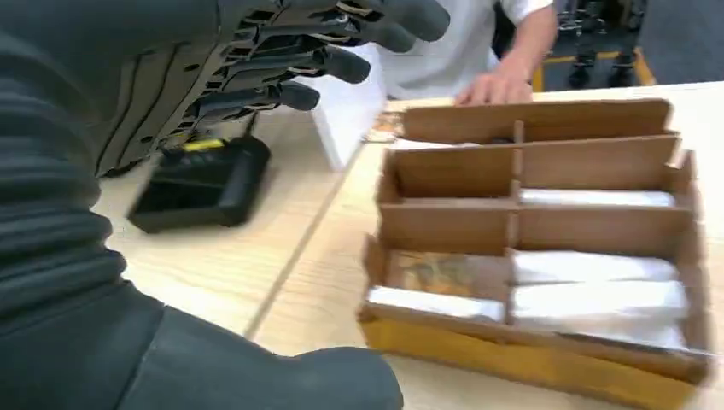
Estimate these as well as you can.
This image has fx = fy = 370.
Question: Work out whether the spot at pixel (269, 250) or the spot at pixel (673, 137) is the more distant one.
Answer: I think the spot at pixel (269, 250).

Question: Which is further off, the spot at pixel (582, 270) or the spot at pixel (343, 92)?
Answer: The spot at pixel (343, 92), it's more distant.

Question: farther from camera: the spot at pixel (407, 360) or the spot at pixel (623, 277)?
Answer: Farther: the spot at pixel (407, 360)

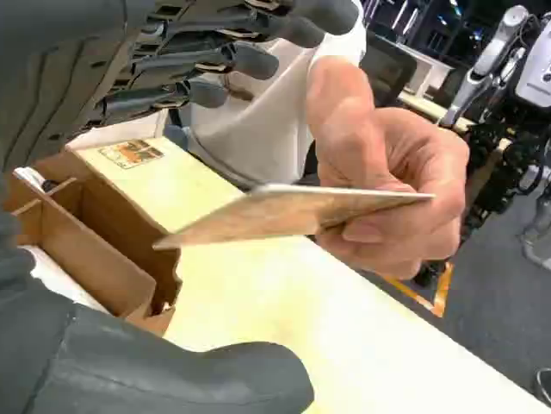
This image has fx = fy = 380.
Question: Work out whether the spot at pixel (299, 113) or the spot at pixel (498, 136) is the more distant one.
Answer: I think the spot at pixel (498, 136).

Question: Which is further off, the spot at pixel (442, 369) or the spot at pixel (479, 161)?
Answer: The spot at pixel (479, 161), it's more distant.

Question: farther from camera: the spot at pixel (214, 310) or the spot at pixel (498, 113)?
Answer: Farther: the spot at pixel (498, 113)

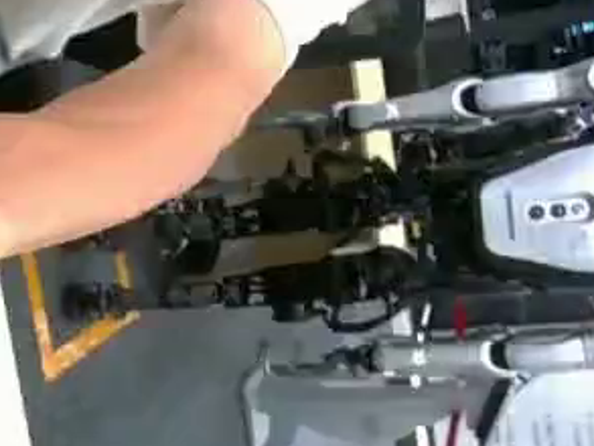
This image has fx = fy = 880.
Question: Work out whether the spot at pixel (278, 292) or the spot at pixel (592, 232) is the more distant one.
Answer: I think the spot at pixel (278, 292).

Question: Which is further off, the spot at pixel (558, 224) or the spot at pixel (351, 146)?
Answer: The spot at pixel (351, 146), it's more distant.

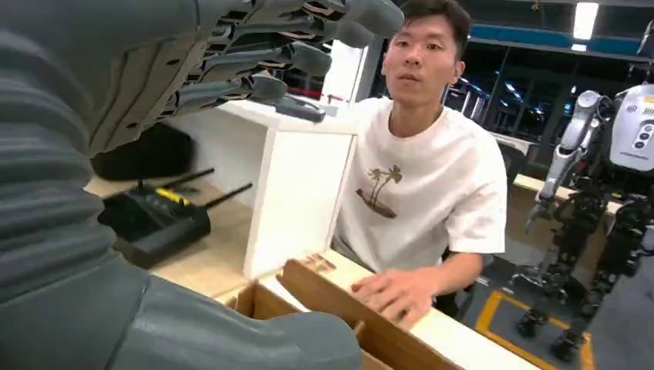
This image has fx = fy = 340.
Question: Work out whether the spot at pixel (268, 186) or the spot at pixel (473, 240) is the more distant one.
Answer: I think the spot at pixel (473, 240).

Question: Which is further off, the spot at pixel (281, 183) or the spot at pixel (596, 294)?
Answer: The spot at pixel (596, 294), it's more distant.

